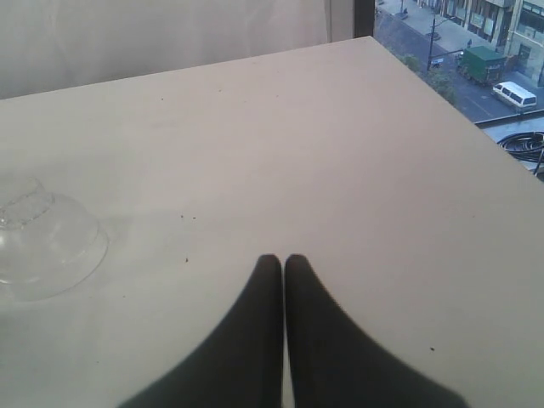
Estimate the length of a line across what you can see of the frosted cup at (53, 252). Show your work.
Real size ≈ 8.6 cm
Edge pixels: (53, 194), (53, 294)
Apparent size = 294 - 194 = 100 px
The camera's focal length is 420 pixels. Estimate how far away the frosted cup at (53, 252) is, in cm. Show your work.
Distance = focal length · real size / apparent size = 420 · 8.6 / 100 = 36.1 cm
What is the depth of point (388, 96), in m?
0.541
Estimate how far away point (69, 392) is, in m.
0.274
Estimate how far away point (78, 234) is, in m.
0.359
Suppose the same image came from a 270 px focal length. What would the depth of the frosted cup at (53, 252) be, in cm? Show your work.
Distance = focal length · real size / apparent size = 270 · 8.6 / 100 = 23.2 cm
